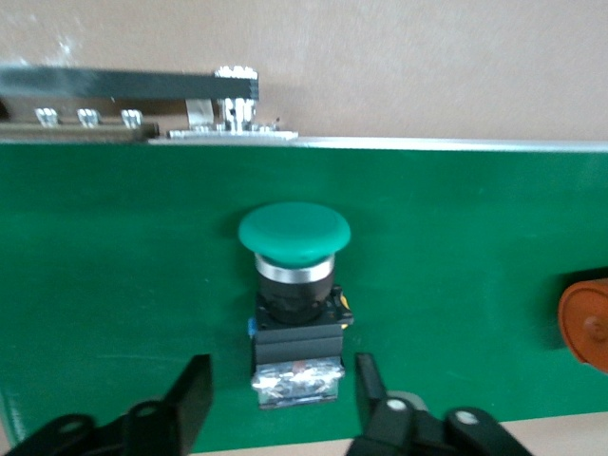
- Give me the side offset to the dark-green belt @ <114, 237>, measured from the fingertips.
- Left: 0.063m.
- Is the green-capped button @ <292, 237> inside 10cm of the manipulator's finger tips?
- Yep.
